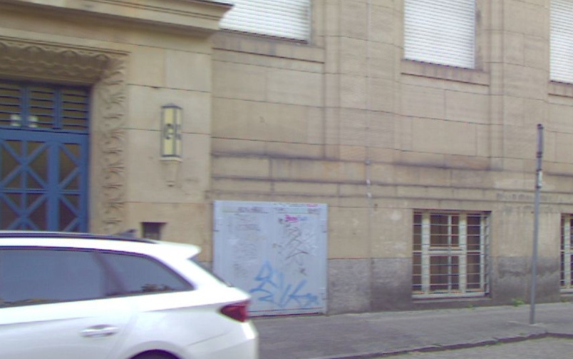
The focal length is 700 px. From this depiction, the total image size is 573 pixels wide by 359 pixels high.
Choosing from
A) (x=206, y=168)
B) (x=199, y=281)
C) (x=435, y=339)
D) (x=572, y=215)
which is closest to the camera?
(x=199, y=281)

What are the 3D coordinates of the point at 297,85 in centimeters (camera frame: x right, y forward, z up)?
(17, 1061, 136)

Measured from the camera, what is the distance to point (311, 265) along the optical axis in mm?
10287

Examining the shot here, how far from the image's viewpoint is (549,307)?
1132 centimetres

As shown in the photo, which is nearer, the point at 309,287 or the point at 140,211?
the point at 140,211

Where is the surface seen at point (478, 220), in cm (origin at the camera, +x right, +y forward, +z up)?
(330, 1212, -67)

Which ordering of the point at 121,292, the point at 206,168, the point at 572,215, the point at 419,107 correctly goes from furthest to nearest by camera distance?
the point at 572,215 > the point at 419,107 > the point at 206,168 > the point at 121,292

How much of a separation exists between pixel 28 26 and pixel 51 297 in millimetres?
4988

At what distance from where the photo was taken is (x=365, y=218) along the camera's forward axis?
1079 cm

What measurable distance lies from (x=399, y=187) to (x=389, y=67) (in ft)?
6.05

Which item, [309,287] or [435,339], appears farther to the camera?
[309,287]

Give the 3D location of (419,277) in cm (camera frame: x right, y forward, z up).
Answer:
(218, 1153, -154)

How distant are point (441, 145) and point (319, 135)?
96.1 inches

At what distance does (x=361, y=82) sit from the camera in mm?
11011

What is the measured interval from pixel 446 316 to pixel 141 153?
4.87m

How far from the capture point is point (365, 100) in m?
11.0

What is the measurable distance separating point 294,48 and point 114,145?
10.4ft

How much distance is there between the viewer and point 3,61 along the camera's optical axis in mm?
8674

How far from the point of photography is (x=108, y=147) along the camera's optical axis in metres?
9.09

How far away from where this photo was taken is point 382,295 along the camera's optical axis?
10.9 m

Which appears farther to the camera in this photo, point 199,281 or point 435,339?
point 435,339

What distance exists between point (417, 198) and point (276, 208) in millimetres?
2612

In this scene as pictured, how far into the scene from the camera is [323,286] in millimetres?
10393
